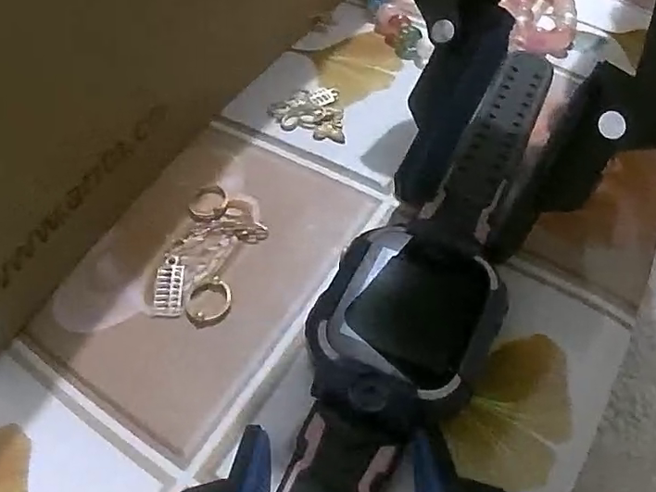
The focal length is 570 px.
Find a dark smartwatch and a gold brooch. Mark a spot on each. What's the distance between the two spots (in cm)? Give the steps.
Dark smartwatch: at (402, 321), depth ≈ 13.3 cm
Gold brooch: at (309, 112), depth ≈ 19.2 cm
Offset across the image ≈ 7.5 cm
Depth offset = 19.2 − 13.3 = 5.9 cm
Straight-line distance = √(offset across the image² + depth offset²) = √(7.5² + 5.9²) = 9.5 cm
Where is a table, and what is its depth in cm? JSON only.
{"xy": [119, 381], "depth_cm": 14.0}
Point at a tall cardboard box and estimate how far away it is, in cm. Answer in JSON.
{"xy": [44, 37], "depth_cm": 10.6}
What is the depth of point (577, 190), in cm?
13.5
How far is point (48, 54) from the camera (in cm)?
11.0
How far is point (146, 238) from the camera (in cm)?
16.4
